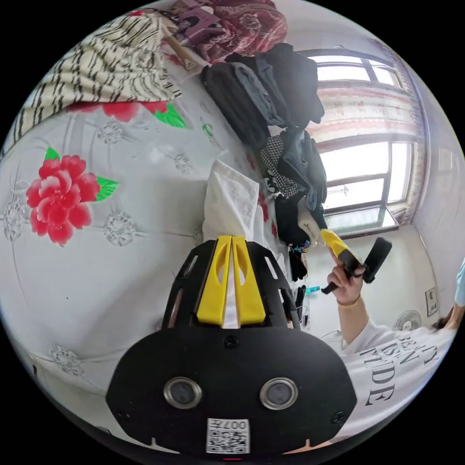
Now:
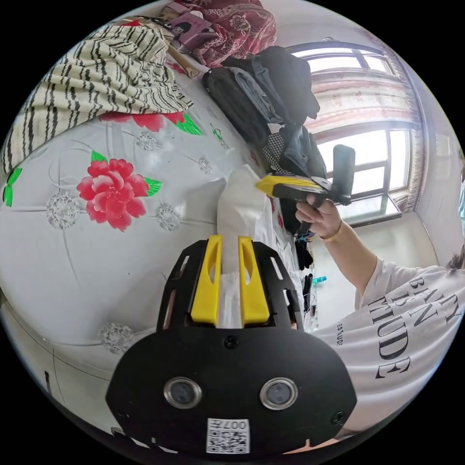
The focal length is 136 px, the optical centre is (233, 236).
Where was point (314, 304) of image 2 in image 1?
[307, 314]
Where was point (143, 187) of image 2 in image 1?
[92, 189]
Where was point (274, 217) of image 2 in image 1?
[267, 226]
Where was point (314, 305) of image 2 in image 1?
[306, 315]
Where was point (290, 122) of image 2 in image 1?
[292, 125]
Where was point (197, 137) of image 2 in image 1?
[179, 130]
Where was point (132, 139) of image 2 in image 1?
[93, 130]
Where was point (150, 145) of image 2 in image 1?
[114, 137]
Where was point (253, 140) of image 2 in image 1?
[250, 142]
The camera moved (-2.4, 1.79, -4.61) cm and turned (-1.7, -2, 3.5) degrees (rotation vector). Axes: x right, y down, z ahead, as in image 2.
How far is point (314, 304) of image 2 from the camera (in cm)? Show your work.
Same point in image 1: (307, 314)
Lens distortion: too large to triangulate
Depth ≈ 158.4 cm
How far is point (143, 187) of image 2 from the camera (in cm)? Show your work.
Same point in image 1: (92, 189)
Lens distortion: too large to triangulate
Depth ≈ 12.5 cm
